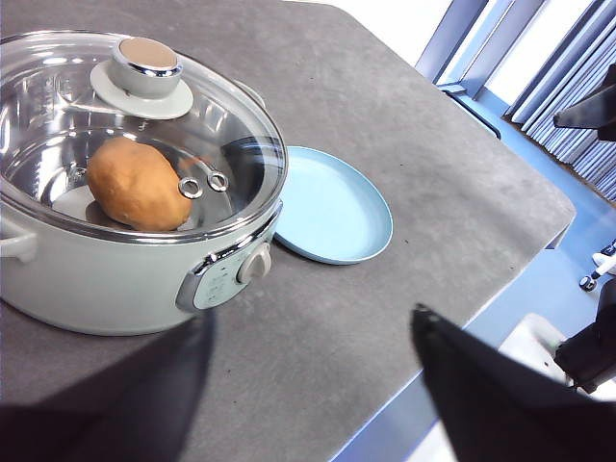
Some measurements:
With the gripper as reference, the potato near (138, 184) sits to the left.
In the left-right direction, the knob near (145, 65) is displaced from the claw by 11 centimetres to the left.
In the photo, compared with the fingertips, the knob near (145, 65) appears higher.
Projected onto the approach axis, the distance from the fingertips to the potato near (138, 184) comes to 22 centimetres.
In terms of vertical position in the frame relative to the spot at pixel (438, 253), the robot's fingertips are further down.
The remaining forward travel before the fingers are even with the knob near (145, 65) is 20 centimetres.
